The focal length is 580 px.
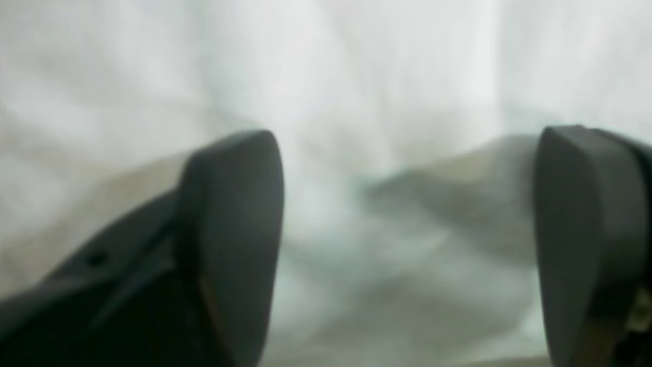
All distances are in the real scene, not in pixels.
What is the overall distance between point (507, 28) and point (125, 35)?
0.080 m

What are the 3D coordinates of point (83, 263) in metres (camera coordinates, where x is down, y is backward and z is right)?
(0.011, -0.083, -0.032)

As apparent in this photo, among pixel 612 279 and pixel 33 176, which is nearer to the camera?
pixel 612 279

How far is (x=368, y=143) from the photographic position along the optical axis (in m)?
0.126

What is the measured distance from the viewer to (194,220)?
8.8cm

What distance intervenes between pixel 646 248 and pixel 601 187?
0.010 m

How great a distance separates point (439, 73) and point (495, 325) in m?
0.060

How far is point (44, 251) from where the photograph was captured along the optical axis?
0.499ft

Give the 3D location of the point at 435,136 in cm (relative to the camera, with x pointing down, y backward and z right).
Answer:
(-1.0, -12.3, 2.4)

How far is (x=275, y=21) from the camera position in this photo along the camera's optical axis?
0.405ft

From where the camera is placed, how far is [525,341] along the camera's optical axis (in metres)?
0.131

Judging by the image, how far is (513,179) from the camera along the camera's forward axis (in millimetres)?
122

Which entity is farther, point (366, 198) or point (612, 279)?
point (366, 198)

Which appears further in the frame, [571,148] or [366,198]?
[366,198]

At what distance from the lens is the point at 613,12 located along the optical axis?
0.110 meters

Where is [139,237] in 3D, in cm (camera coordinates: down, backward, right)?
(0.8, -8.8, -2.6)

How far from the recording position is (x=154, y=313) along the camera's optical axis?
84 mm

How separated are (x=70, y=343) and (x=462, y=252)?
0.082 m

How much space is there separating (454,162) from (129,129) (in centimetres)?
7.3

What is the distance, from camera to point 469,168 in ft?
0.404

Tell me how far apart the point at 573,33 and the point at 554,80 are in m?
0.010
